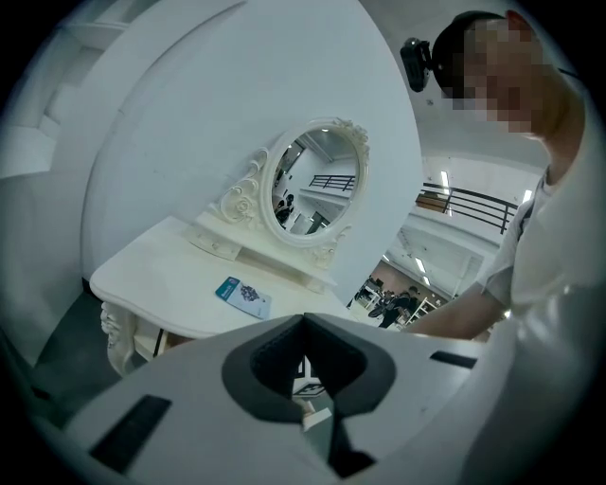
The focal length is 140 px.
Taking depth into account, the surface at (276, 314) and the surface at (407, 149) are one thousand three hundred thirty-eight millimetres apart.
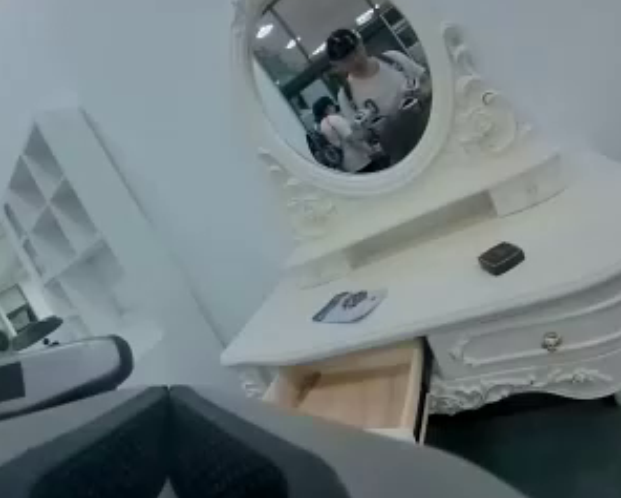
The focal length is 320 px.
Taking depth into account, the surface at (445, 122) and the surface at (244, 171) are six hundred eighteen millimetres apart.
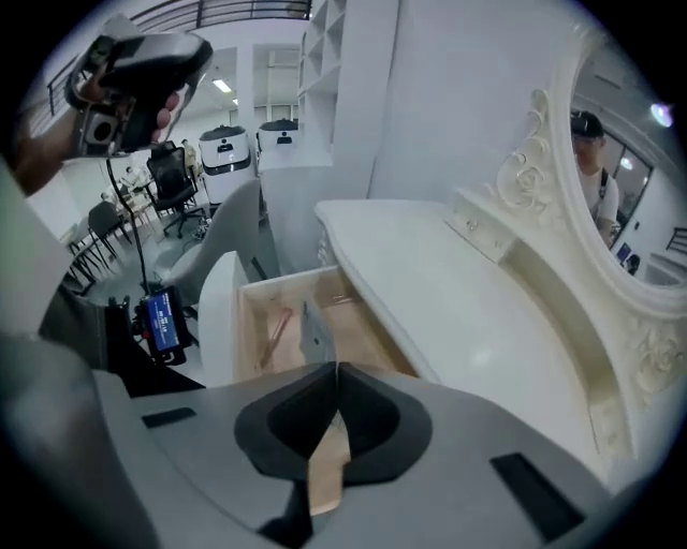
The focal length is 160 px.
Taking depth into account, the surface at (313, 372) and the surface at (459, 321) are one hundred eighty millimetres apart.
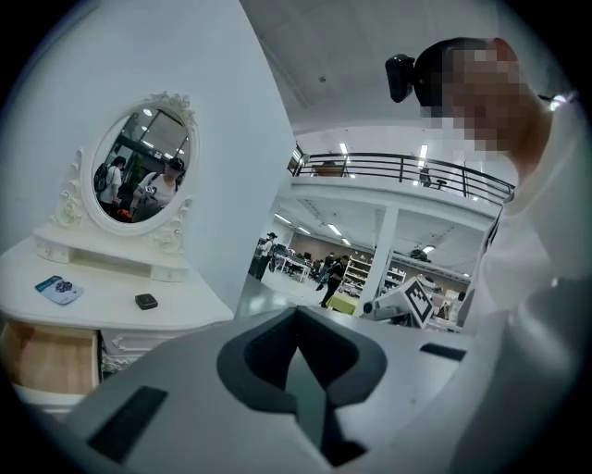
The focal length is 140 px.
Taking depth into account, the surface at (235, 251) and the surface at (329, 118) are four thousand six hundred sixty-seven millimetres apart.
